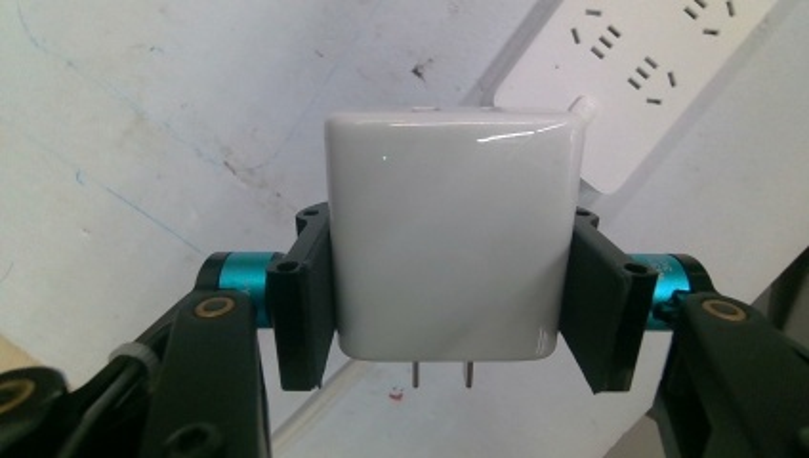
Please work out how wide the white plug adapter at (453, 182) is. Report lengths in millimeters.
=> 51 mm
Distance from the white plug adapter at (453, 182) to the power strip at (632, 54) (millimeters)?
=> 183 mm
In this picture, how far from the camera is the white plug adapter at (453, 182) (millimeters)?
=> 84 mm
